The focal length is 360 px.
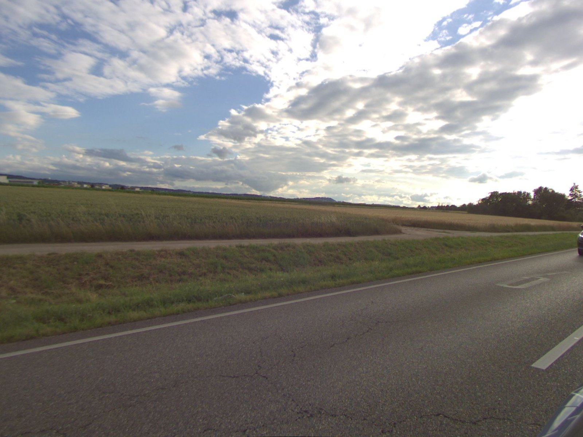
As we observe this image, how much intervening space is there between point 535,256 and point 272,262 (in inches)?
412

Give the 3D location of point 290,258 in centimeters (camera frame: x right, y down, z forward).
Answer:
(-3, 125, 1178)

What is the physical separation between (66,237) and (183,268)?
16.7 feet

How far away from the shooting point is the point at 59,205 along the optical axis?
52.6 feet

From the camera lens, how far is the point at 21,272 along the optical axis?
7.51 m

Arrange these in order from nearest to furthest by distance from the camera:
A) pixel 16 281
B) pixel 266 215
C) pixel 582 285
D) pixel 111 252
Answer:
1. pixel 16 281
2. pixel 582 285
3. pixel 111 252
4. pixel 266 215

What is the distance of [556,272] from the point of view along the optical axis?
9858mm

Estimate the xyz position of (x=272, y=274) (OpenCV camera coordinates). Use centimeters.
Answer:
(-50, 145, 970)

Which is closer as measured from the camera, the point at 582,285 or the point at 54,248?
the point at 582,285

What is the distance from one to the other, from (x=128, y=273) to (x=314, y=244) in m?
6.95

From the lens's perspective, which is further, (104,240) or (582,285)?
(104,240)

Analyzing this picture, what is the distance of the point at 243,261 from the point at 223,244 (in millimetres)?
2767

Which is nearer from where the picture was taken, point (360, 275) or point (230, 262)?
point (360, 275)

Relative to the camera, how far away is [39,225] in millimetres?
11721

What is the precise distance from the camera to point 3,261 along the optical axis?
25.5ft

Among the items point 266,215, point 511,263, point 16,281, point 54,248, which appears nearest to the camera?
point 16,281

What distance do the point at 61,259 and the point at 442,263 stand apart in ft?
34.1

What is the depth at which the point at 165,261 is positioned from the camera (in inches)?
370

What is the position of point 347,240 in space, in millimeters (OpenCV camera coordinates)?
(2638, 999, 17109)

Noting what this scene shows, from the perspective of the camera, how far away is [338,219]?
20316mm

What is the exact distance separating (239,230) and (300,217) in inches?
246

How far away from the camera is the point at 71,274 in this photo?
7.87 m

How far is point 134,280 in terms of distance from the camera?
8370 millimetres
